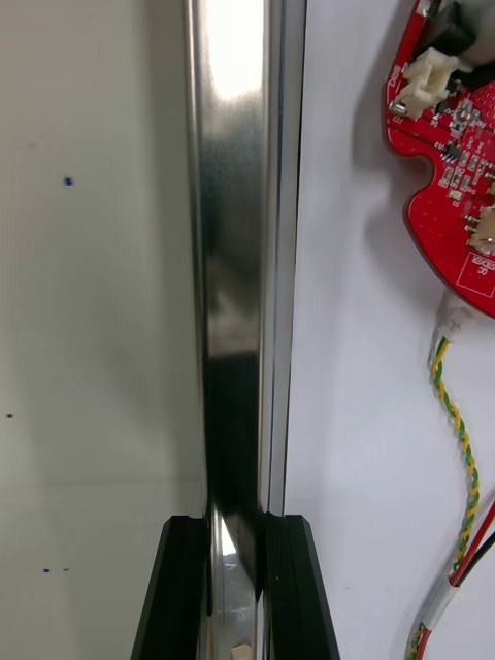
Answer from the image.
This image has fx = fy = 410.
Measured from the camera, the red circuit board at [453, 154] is 9.4 centimeters away.
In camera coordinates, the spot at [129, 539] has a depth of 12.9 centimeters.
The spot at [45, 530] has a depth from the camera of 12.6 centimeters.
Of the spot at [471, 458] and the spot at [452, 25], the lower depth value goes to the spot at [452, 25].
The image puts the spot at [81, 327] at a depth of 10.3 centimeters.
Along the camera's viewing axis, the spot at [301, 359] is 11.3 centimeters out.
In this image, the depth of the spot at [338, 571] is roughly 14.5 centimeters.
